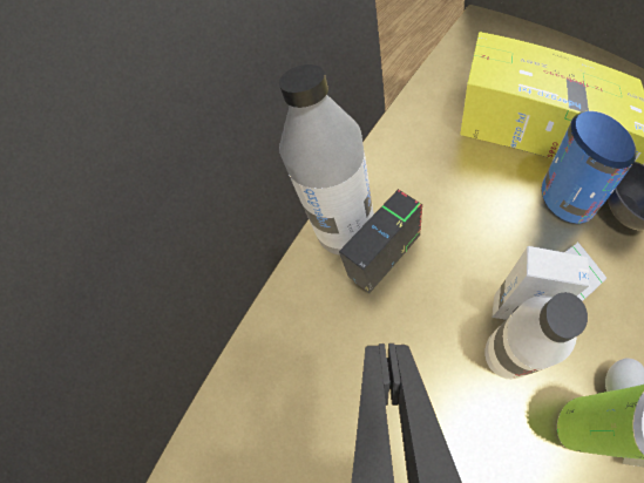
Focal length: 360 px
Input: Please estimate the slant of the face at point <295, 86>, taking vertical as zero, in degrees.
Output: 89
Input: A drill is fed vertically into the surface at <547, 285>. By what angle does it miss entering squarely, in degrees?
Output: 89
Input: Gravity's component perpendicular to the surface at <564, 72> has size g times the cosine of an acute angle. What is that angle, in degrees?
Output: 0
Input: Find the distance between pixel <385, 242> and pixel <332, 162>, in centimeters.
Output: 9.1
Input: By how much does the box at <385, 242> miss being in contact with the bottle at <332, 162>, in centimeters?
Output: 0.8
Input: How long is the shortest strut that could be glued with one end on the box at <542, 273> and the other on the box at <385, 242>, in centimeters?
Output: 9.8
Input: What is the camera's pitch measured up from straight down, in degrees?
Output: 30
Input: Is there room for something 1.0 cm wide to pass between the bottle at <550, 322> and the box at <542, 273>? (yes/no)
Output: no
